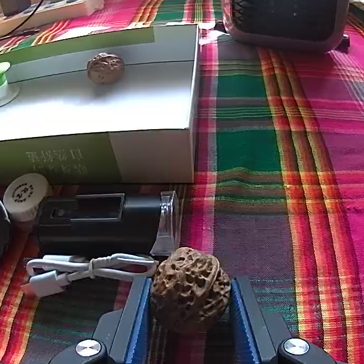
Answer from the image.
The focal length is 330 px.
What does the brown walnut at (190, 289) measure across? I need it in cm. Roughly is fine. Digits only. 3
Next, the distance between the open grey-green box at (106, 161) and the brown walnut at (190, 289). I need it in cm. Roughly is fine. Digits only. 9
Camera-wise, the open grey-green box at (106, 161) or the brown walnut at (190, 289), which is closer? brown walnut
